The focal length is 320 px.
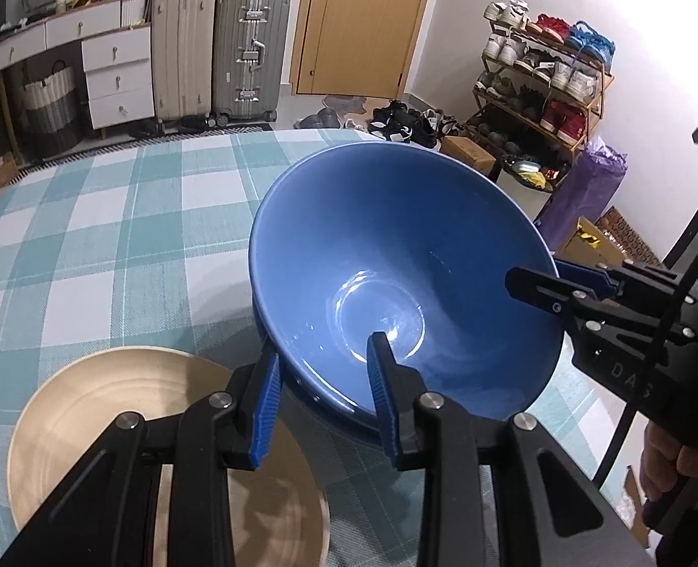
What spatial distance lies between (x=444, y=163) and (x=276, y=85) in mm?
1873

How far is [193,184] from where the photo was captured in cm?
39.9

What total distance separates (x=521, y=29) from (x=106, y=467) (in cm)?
217.2

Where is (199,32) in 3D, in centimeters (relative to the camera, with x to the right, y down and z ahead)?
(-80.0, -135.8, 114.9)

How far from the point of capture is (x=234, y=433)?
0.07 metres

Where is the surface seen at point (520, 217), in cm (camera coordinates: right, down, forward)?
(12.6, -4.5, 20.1)

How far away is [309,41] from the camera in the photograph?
1.94 meters

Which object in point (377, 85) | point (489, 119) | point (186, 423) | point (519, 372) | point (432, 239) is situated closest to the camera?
point (186, 423)

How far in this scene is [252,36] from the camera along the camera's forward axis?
129.4cm

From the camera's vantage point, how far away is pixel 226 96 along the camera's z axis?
1538 millimetres

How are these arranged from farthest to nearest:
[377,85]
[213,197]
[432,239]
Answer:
[377,85] → [213,197] → [432,239]

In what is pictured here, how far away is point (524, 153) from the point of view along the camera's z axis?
1579 mm

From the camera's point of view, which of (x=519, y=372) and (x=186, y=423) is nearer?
(x=186, y=423)

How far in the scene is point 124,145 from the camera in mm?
1385

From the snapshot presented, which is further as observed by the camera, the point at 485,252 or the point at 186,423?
the point at 485,252

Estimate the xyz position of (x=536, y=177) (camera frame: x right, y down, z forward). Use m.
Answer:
(0.889, -0.473, 1.221)

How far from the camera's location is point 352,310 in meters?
0.22

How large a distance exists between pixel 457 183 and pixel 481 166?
1.69m

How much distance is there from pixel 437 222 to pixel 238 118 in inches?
75.24

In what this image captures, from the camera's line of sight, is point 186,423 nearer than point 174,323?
Yes

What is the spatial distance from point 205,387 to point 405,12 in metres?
3.07

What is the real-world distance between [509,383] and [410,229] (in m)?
0.13

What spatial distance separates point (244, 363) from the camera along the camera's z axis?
25.8cm
